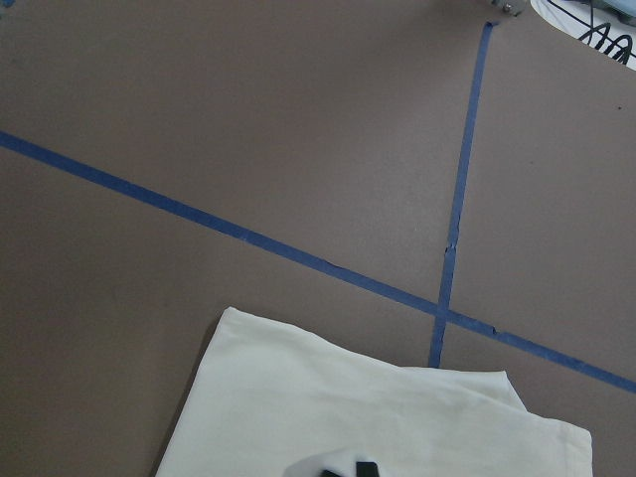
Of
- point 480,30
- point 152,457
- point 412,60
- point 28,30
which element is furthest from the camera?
point 480,30

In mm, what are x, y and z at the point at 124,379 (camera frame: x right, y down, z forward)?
(-119, 85, 283)

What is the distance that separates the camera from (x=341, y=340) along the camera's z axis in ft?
1.09

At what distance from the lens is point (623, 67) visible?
22.63 inches

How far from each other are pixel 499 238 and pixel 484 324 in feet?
0.28

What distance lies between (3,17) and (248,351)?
31.2cm

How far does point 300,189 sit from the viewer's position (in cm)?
36.9

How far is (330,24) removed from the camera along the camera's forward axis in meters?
0.45

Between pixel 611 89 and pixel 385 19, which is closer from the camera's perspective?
pixel 385 19

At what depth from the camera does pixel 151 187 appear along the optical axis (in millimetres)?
333

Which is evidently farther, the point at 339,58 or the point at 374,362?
the point at 339,58

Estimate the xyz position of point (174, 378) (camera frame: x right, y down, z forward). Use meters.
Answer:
(-0.091, 0.087, 0.292)

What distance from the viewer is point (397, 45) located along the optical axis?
465 mm

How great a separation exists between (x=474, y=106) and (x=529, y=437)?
0.31 m

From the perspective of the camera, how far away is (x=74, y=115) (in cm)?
33.5

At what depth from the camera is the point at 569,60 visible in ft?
1.79

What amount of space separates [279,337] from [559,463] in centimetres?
23.5

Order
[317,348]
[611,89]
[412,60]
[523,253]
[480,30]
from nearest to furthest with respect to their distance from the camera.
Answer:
[317,348] → [523,253] → [412,60] → [480,30] → [611,89]

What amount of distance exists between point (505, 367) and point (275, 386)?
0.614ft

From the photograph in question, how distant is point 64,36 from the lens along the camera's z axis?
1.169 ft

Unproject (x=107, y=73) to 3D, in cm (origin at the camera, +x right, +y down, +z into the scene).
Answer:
(-16.2, -13.0, 35.6)

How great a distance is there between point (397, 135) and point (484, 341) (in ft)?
0.63

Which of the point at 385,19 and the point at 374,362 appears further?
the point at 385,19
